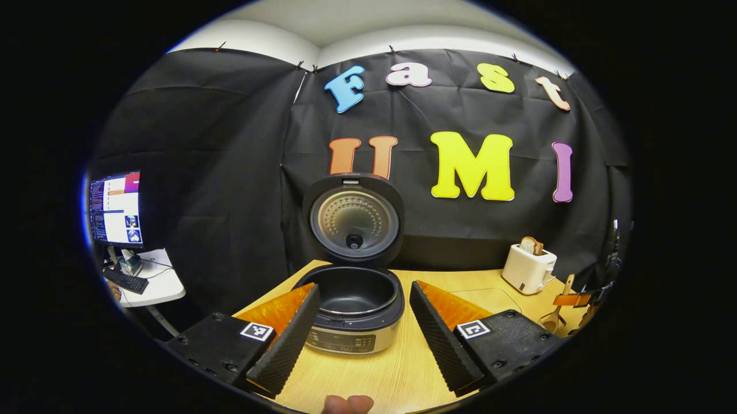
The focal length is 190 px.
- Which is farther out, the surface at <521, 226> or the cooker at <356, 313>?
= surface at <521, 226>
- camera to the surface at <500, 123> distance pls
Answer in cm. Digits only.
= 48.5
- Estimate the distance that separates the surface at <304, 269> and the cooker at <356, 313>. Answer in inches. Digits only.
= 19.7
